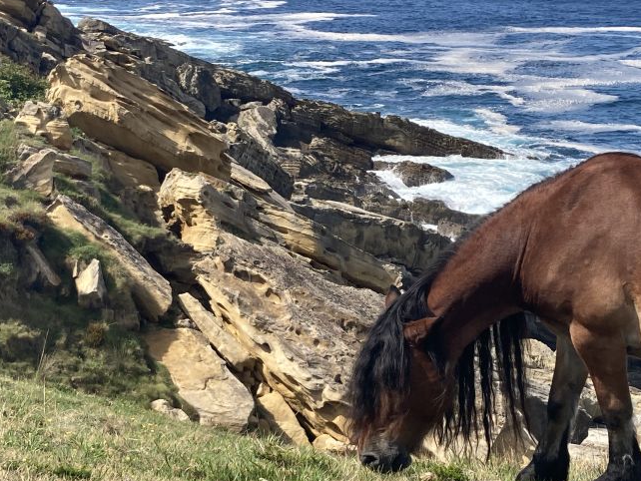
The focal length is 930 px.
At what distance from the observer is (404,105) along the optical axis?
2334 inches

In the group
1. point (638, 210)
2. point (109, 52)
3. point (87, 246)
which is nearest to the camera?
point (638, 210)

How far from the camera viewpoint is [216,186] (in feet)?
65.0

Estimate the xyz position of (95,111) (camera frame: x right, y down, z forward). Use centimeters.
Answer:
(-506, -291, 2105)

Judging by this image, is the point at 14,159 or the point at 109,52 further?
the point at 109,52

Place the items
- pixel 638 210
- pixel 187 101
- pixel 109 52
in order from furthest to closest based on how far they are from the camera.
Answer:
pixel 187 101, pixel 109 52, pixel 638 210

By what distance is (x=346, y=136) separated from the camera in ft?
142

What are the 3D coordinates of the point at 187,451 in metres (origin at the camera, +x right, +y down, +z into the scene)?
(-1.27, 2.01, 8.94)

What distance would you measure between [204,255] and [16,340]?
4.21 m

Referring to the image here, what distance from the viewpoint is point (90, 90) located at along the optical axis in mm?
21506

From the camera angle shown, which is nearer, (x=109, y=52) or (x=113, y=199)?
(x=113, y=199)

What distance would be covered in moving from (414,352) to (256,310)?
722 centimetres

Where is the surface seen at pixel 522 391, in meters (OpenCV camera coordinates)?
(2.00, 1.50, 9.15)

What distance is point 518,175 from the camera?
1669 inches

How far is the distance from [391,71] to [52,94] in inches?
2057

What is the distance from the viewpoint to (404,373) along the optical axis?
857 cm

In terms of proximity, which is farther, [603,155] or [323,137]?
[323,137]

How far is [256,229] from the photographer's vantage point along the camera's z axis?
19070 mm

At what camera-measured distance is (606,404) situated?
319 inches

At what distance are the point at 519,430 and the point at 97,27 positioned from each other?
4350 cm

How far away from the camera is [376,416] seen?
870 centimetres

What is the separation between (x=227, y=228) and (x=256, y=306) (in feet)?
9.42

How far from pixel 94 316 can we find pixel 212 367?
2.03 m
